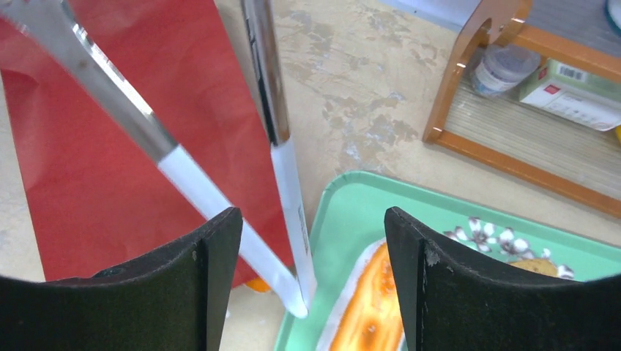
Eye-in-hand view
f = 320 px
Q: Of the two, the spot at pixel 121,93 and the spot at pixel 482,144, which is closest to the camera?
A. the spot at pixel 121,93
B. the spot at pixel 482,144
A: A. the spot at pixel 121,93
Q: In the actual world, the spot at pixel 210,284 is how far from the spot at pixel 142,336?
A. 3.9 cm
B. 1.3 cm
C. 6.8 cm
D. 2.3 cm
A: A. 3.9 cm
Q: What's the camera's distance to the spot at pixel 301,44?
A. 165.0 cm
B. 320.4 cm
C. 43.8 cm
D. 85.0 cm
A: C. 43.8 cm
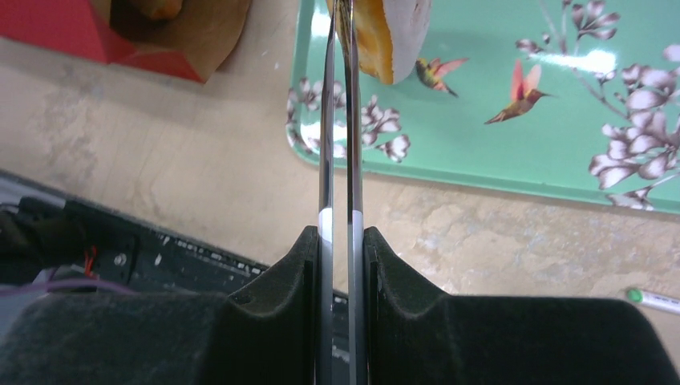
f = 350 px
Q: Of the two, the spot at pixel 89,281 and the spot at pixel 344,200, which is closest to the camera?
A. the spot at pixel 344,200
B. the spot at pixel 89,281
A: A. the spot at pixel 344,200
Q: In the actual world, the spot at pixel 49,126 is how far from the spot at pixel 128,291?
A. 7.6 cm
B. 26.0 cm
C. 11.4 cm
D. 17.2 cm
A: B. 26.0 cm
Q: What's the camera's distance to the spot at pixel 128,291?
A. 45.9 cm
B. 82.3 cm
A: A. 45.9 cm
